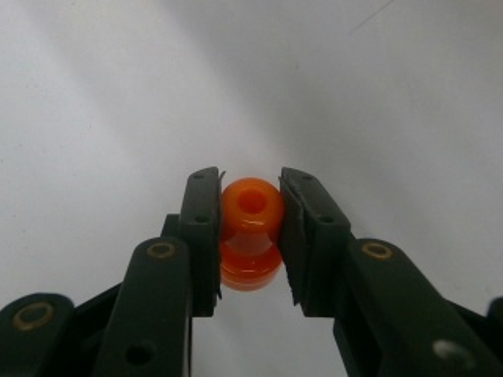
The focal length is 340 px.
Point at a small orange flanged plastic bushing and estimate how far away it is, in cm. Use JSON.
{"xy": [252, 200], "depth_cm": 10.2}
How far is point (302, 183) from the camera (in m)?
0.10
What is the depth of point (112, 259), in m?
0.15
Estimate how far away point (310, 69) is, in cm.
15.2
